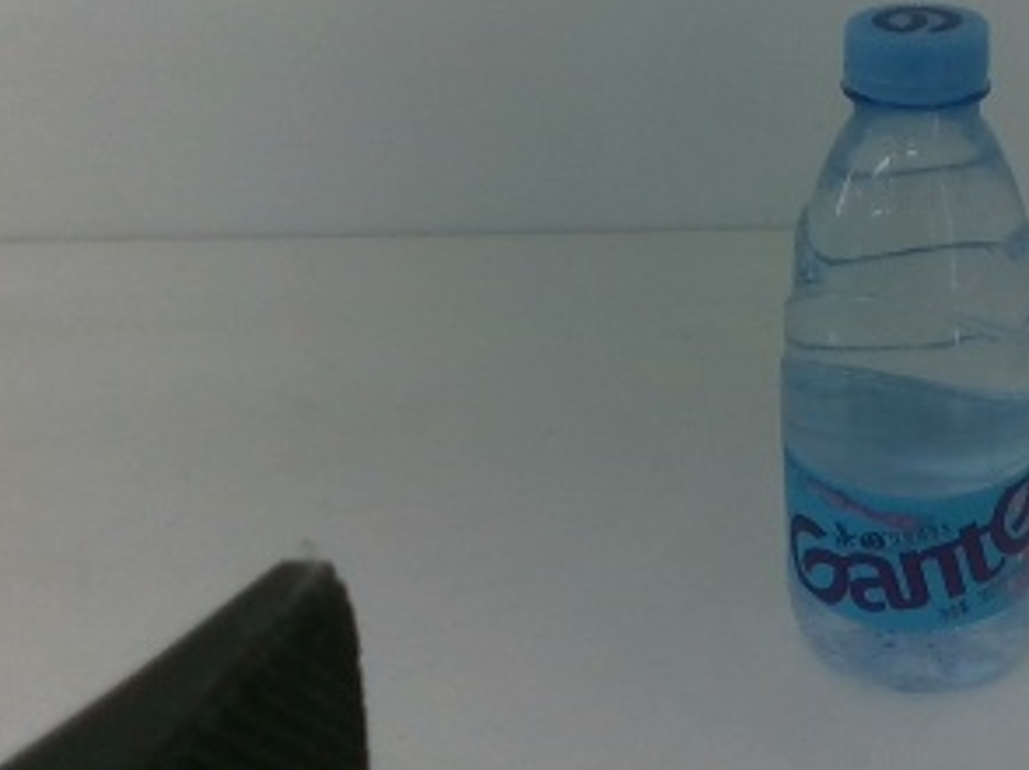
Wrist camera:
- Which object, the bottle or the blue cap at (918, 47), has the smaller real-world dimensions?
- The blue cap
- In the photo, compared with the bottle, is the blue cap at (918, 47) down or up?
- Up
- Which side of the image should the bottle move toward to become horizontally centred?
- Left
